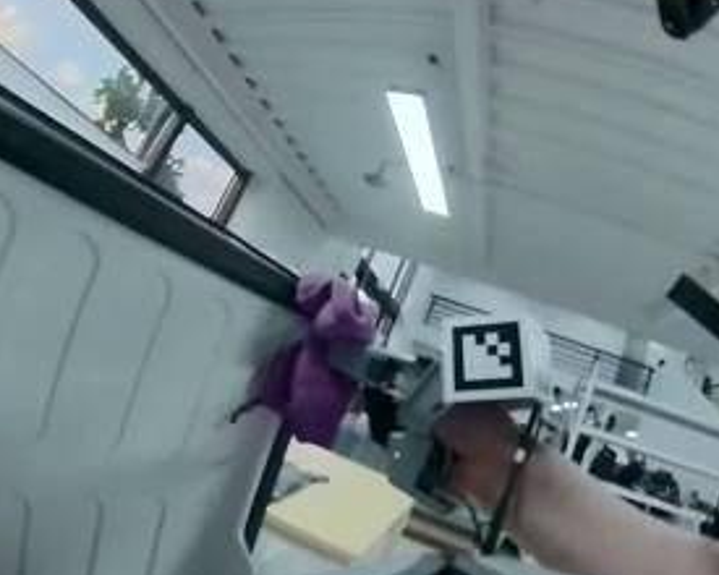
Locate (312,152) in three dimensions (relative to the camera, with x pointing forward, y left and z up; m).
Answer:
(3.520, 0.419, 1.169)

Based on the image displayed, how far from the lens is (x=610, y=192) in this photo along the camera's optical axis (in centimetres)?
223.5

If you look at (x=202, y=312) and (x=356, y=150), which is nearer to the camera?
(x=202, y=312)

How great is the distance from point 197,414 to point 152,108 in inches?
121.21

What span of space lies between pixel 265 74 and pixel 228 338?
9.547ft

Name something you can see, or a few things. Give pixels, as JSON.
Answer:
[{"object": "fridge door", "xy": [19, 448]}]

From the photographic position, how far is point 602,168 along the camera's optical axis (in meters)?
2.10

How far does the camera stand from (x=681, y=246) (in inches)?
89.78

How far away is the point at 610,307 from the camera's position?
3490mm

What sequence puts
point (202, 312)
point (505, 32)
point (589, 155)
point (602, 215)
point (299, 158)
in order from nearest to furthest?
point (202, 312), point (505, 32), point (589, 155), point (602, 215), point (299, 158)

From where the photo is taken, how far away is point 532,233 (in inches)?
123.79

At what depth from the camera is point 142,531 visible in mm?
259

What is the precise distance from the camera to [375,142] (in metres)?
3.00

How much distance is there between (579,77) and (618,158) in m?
0.59

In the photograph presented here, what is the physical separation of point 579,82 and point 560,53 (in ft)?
0.60

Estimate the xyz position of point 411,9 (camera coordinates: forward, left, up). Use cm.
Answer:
(176.4, -19.8, 133.4)

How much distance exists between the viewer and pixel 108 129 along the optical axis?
2.47m

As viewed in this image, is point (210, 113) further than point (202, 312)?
Yes
